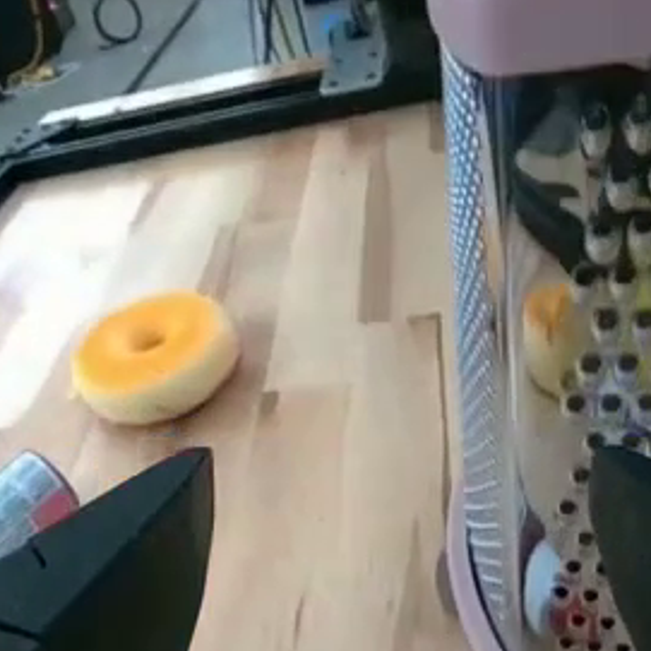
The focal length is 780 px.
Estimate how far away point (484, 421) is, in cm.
18.7
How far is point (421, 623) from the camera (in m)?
0.262
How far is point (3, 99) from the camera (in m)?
4.125
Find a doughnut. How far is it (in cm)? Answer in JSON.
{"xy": [154, 356], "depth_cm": 37.3}
